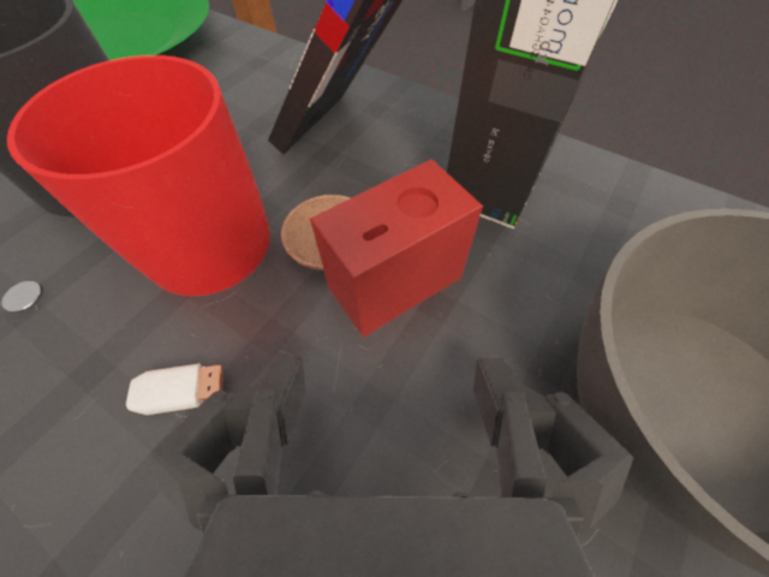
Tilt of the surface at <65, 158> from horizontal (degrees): 90
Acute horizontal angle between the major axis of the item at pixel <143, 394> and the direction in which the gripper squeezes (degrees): 9
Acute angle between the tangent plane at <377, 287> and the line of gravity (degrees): 0
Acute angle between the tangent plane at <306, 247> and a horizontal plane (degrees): 0
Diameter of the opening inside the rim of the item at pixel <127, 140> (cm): 7.1
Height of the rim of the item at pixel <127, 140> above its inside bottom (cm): 7.9
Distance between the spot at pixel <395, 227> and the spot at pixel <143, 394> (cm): 12.8
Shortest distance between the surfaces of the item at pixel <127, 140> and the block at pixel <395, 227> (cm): 3.9
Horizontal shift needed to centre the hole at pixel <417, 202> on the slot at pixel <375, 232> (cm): 2.3
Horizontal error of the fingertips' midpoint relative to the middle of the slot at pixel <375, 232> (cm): 4.7
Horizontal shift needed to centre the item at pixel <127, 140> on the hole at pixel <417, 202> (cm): 11.7
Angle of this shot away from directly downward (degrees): 31
